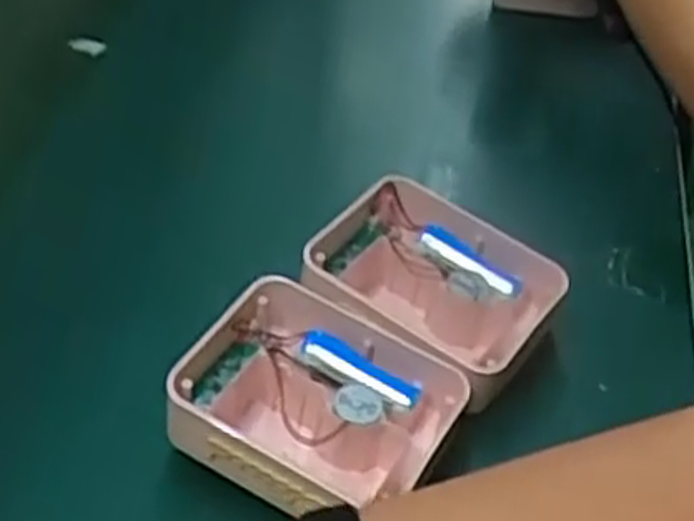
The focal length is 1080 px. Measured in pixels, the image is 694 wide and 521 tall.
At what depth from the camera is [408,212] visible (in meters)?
0.64

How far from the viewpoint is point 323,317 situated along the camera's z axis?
57.3 centimetres

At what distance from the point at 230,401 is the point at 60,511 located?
0.76 m

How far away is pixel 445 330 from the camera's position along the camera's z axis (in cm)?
60.6

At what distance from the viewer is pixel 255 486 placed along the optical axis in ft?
1.69

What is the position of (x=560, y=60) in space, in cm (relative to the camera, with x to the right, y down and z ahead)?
(18.4, -17.2, 91.7)

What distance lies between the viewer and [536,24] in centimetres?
90.1

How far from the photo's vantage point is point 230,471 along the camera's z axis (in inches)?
20.37

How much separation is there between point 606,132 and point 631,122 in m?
0.03

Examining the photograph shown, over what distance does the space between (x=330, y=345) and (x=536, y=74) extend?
1.548ft

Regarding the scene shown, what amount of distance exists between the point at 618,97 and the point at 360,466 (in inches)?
19.31

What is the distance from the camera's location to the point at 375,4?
4.136 ft

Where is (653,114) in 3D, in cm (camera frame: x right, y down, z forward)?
(26.1, -12.5, 90.3)

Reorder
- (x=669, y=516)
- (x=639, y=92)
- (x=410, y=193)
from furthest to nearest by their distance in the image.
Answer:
(x=639, y=92), (x=410, y=193), (x=669, y=516)

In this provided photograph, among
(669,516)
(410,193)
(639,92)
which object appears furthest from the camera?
(639,92)

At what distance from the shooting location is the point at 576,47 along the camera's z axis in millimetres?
896

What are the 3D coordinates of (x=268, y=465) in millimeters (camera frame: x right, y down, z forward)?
(-36, 95, 504)

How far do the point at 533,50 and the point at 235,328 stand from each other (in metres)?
0.48

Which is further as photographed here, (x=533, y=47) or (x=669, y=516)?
(x=533, y=47)

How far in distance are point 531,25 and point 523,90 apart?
76 millimetres

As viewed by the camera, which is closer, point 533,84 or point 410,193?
point 410,193

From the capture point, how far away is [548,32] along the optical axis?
0.90 metres
